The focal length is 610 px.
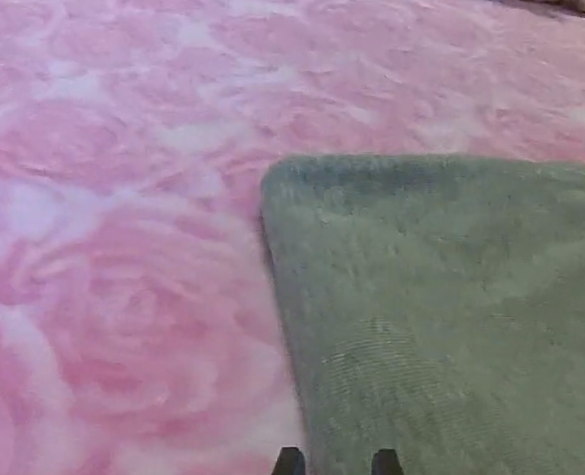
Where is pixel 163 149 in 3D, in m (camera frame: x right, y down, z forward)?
(-0.077, -0.053, 0.355)

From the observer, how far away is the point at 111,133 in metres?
0.37

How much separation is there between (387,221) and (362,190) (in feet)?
0.07

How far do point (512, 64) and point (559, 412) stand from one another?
1.613 ft

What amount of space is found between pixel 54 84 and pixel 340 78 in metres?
0.22

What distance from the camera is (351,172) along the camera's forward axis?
0.976 ft

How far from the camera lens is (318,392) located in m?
0.21

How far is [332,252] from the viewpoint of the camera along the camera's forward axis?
0.858 feet

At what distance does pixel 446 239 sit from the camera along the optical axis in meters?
0.27

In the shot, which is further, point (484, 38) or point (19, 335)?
point (484, 38)

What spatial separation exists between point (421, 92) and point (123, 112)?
241 millimetres

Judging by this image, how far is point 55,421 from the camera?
195 mm

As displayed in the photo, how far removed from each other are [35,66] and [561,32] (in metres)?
0.66

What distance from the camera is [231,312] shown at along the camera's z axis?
249 mm

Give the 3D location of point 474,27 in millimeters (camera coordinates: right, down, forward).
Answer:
(214, -260, 683)

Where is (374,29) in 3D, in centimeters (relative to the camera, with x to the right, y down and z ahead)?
(8.1, -21.9, 60.6)

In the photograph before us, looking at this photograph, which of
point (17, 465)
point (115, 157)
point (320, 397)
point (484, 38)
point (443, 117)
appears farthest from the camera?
point (484, 38)

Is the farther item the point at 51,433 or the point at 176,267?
the point at 176,267

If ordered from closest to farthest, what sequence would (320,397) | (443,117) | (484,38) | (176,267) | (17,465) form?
(17,465), (320,397), (176,267), (443,117), (484,38)

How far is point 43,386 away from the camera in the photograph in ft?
0.68

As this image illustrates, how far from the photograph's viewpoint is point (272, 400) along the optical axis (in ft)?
0.70

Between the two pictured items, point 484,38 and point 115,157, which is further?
point 484,38

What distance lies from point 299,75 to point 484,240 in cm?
25.4
